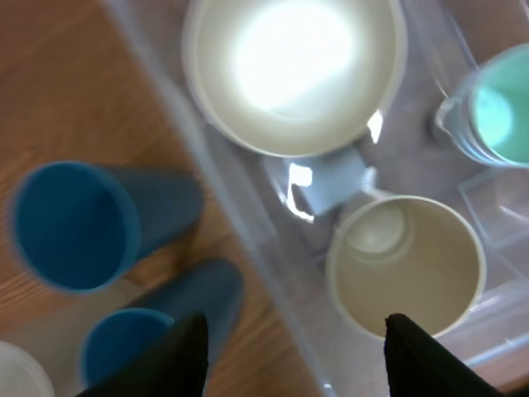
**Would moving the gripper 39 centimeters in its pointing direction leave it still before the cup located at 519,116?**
nope

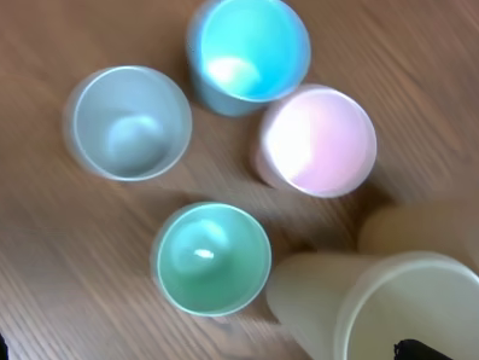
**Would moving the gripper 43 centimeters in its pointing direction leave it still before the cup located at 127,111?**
nope

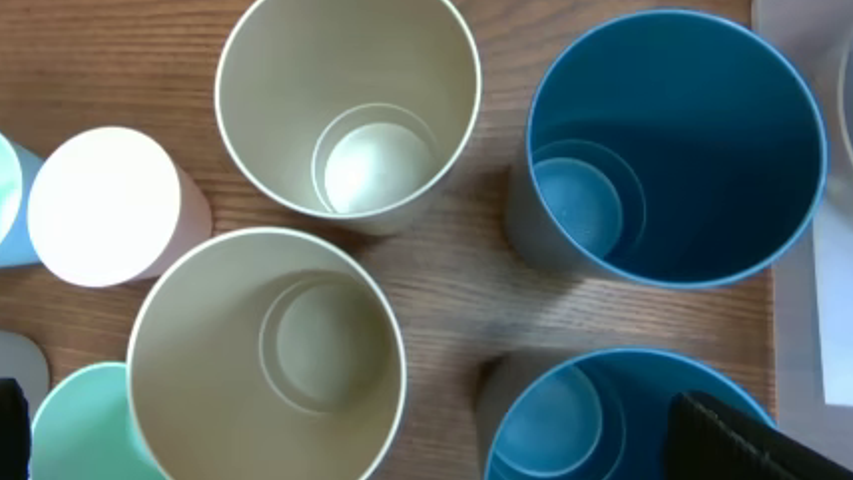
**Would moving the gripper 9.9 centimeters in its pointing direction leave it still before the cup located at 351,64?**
yep

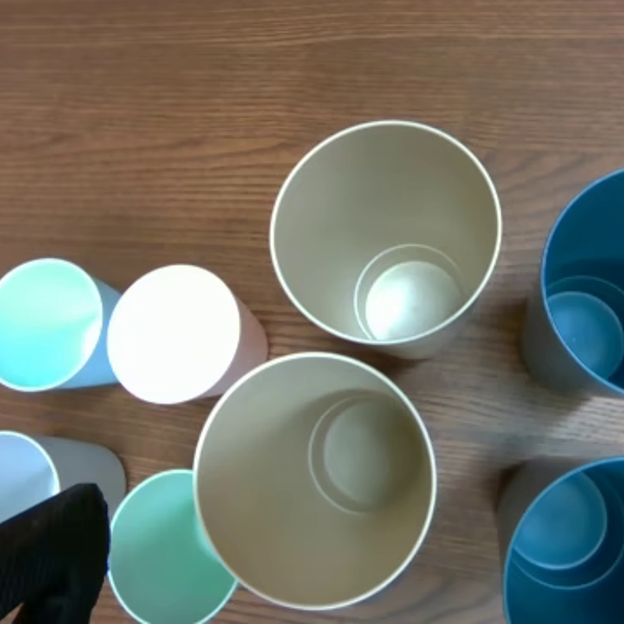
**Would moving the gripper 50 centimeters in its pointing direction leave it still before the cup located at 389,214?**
nope

